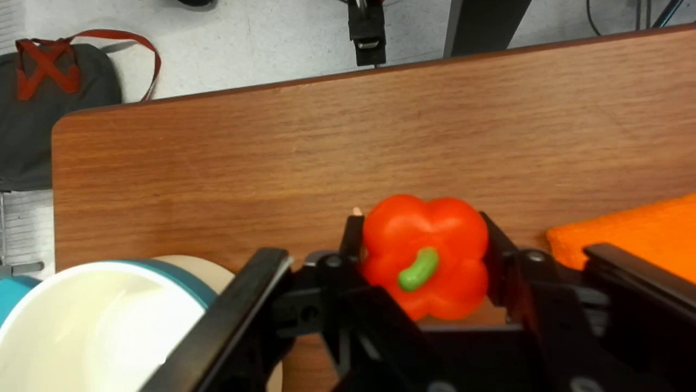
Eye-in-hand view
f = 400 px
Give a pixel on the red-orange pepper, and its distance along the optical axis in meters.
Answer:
x=437, y=237, 0.14 m
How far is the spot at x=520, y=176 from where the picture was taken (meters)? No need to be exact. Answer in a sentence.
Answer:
The distance from the camera to the spot at x=520, y=176 comes out to 0.19 m.
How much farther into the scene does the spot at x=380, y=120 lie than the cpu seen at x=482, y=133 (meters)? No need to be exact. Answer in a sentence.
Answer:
I can't spot any cpu.
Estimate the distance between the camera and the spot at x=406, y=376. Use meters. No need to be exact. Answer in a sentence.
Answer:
The picture puts the spot at x=406, y=376 at a depth of 0.07 m.
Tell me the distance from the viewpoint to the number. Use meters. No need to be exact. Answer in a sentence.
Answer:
The camera can't see the number from here.
